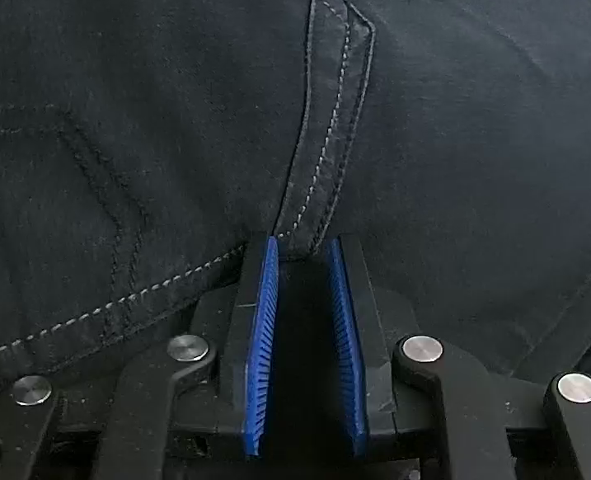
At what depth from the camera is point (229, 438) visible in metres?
0.071

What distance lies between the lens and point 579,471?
5.5cm

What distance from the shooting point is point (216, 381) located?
7.9 cm

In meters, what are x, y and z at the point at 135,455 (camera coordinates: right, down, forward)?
(-0.020, 0.029, 0.061)

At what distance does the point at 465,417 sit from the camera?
65mm

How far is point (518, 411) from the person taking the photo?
0.233 feet

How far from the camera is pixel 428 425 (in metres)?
0.069

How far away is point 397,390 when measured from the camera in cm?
7.5

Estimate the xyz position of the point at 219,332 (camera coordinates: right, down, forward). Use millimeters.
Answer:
(-13, 16, 87)

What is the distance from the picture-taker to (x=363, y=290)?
0.325 ft

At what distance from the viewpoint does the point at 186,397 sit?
76mm
